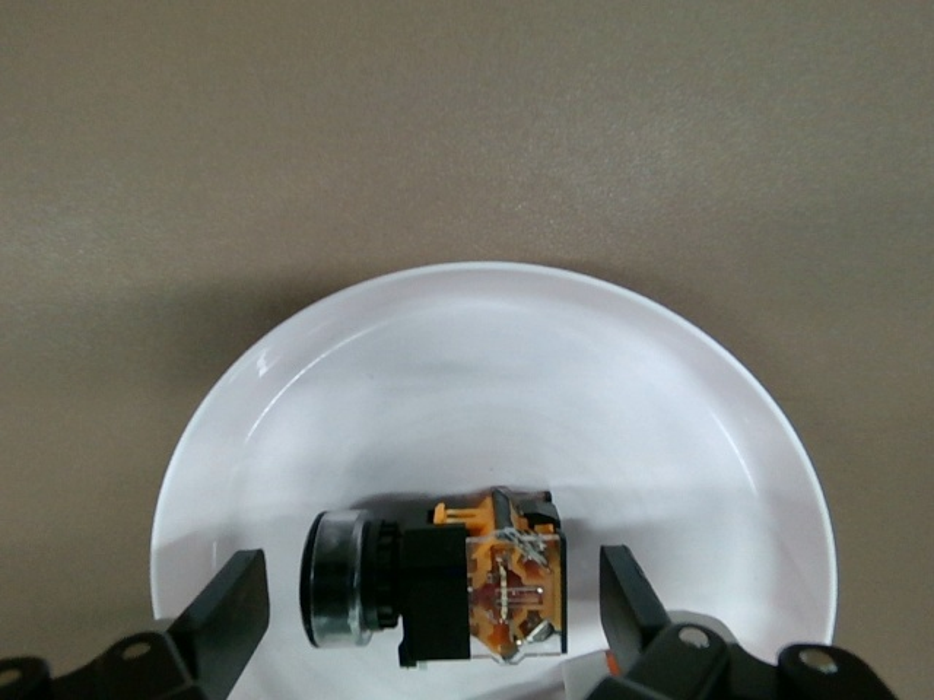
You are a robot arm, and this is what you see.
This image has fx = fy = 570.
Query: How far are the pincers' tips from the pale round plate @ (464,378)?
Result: About 0.054 m
